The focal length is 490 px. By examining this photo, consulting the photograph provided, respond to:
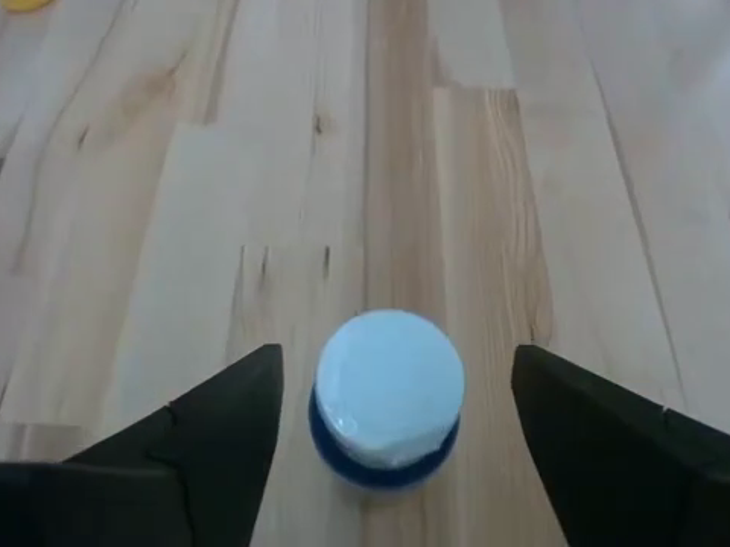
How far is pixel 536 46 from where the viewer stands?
10.84 inches

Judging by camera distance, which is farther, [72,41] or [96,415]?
[72,41]

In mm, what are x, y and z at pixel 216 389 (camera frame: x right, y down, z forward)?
(-24, 19, 78)

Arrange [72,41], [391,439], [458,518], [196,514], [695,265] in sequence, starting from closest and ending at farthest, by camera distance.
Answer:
[196,514]
[391,439]
[458,518]
[695,265]
[72,41]

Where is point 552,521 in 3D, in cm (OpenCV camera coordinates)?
(6.4, 8.4, 16.5)

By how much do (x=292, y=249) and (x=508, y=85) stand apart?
0.483 feet

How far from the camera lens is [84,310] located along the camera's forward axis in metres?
0.201

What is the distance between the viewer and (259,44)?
276mm

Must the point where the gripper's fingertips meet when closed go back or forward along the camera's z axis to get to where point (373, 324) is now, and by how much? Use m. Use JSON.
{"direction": "back", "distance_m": 0.017}

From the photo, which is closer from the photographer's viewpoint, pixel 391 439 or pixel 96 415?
pixel 391 439

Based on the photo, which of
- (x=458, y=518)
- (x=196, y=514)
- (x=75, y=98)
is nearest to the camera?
(x=196, y=514)

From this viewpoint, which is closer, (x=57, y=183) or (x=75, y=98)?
(x=57, y=183)

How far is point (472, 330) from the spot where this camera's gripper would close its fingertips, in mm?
94

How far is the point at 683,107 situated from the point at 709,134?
2.0cm

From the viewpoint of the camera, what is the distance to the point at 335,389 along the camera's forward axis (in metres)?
0.086

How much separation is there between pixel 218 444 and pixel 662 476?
5.8 cm

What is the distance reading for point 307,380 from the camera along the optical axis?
0.188m

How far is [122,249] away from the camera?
215mm

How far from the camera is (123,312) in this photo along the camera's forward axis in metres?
0.201

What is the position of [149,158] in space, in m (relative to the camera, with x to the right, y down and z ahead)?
(-0.105, -0.056, 0.238)

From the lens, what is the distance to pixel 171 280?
8.17 inches

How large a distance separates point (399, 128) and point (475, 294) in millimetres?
96

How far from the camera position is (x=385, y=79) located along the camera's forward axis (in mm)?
263

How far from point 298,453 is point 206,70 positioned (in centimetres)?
20.7

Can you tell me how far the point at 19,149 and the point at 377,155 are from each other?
0.584 feet

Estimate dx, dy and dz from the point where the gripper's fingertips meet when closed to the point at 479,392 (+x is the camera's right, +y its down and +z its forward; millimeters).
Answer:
(34, 25, 76)

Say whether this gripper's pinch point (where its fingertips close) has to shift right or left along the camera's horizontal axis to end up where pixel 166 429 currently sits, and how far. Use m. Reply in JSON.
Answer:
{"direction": "left", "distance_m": 0.036}
